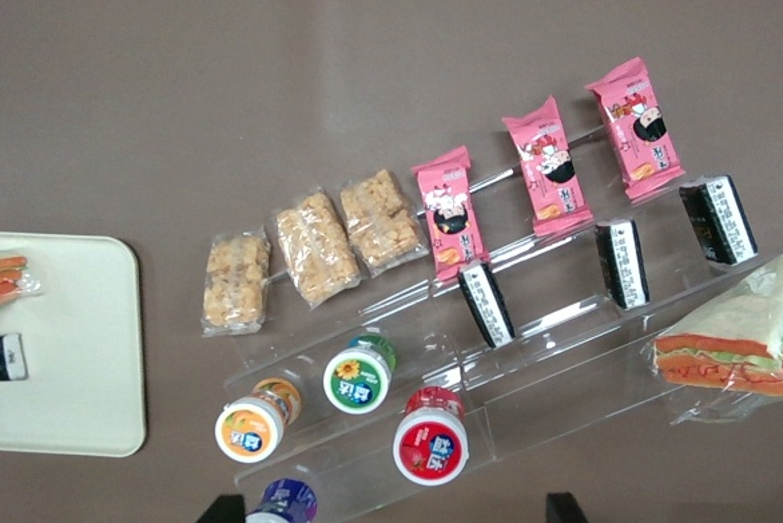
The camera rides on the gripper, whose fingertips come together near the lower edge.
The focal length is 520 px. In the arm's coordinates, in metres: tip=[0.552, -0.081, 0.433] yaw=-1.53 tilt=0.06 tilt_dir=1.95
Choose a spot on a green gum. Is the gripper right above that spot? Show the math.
Green gum: at (358, 376)
Going straight down, the gripper lands at: (449, 311)
Offset right in the image ~ -0.070 m
Offset up in the image ~ -0.032 m
Image right, in the arm's axes = (cos(yaw), sin(yaw)) = (cos(-1.53), sin(-1.53)) = (0.041, -0.999)
Image up, in the arm's axes = (-sin(yaw), cos(yaw)) = (0.999, 0.041)
Move = offset right * image right + offset up * image up = -0.070 * (0.041, -0.999) + (-0.032) * (0.999, 0.041) = (-0.035, 0.069) m
New position = tip + move = (0.552, -0.081) + (-0.035, 0.069) = (0.517, -0.012) m
Distance to move = sqrt((-0.035)**2 + 0.069**2) = 0.077 m
Lined up (within 0.02 m)? 0.077 >= 0.02, so no
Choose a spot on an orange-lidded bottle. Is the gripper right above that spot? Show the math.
Orange-lidded bottle: at (254, 424)
Going straight down, the gripper lands at: (449, 311)
Offset right in the image ~ -0.161 m
Offset up in the image ~ -0.073 m
Image right, in the arm's axes = (cos(yaw), sin(yaw)) = (cos(-1.53), sin(-1.53)) = (0.041, -0.999)
Image up, in the arm's axes = (-sin(yaw), cos(yaw)) = (0.999, 0.041)
Move = offset right * image right + offset up * image up = -0.161 * (0.041, -0.999) + (-0.073) * (0.999, 0.041) = (-0.080, 0.158) m
New position = tip + move = (0.552, -0.081) + (-0.080, 0.158) = (0.472, 0.077) m
Distance to move = sqrt((-0.080)**2 + 0.158**2) = 0.177 m
Lined up (within 0.02 m)? 0.177 >= 0.02, so no
